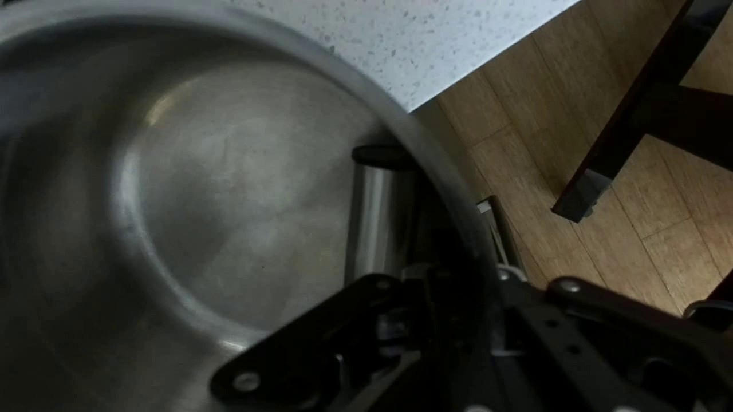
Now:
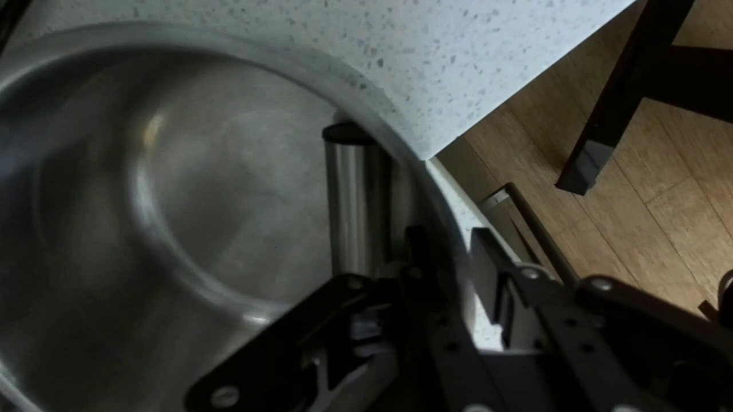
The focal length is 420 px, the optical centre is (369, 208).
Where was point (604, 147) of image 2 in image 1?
[603, 178]
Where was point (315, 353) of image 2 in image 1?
on the gripper
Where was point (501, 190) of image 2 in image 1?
[485, 201]
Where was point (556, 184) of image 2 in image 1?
[553, 209]
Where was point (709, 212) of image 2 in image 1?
[705, 256]
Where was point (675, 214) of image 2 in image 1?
[670, 255]
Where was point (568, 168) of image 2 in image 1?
[565, 194]
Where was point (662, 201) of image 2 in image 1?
[659, 239]
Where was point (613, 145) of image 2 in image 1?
[611, 176]
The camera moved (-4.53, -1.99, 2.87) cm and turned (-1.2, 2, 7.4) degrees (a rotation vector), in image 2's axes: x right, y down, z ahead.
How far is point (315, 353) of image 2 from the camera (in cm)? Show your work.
Same point in image 1: it moves with the camera, so can't triangulate
Depth by eye ≈ 9.7 cm
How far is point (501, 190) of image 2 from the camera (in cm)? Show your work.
Same point in image 1: (485, 201)
Lens distortion: small
With the camera's turn undone = (485, 201) rotated by (1.2, -2, -7.4) degrees = (467, 178)
Shift in x = 467 - 501 = -34 px
Pixels from centre = 467 - 369 = 98 px
Depth = (focal length * move right - pixels from centre * move ahead) / shift = (420 * (-4.53) - 98 * 2.87) / (-34) = (-1902.6 - 281.26) / (-34) = -2183.86 / (-34) = 64.2 cm
